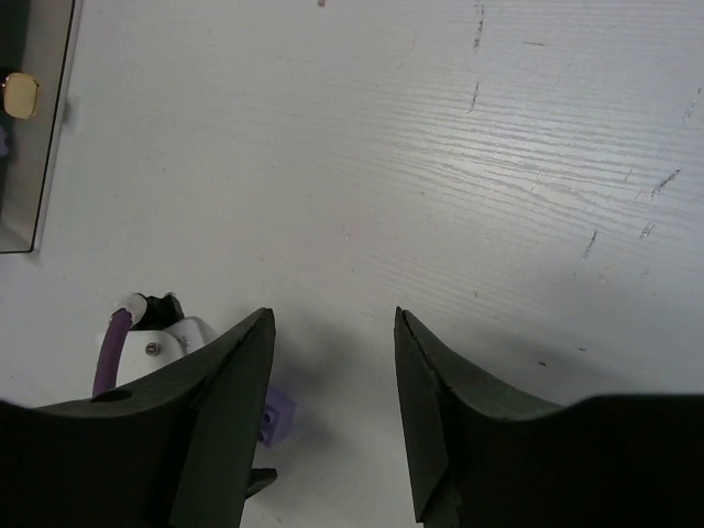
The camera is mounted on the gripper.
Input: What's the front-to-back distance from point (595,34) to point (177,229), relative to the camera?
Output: around 15 cm
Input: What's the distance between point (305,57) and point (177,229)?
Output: around 18 cm
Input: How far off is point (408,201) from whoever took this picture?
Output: around 27 cm
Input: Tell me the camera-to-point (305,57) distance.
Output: around 30 cm
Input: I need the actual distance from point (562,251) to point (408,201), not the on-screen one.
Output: around 9 cm
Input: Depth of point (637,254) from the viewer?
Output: around 21 cm
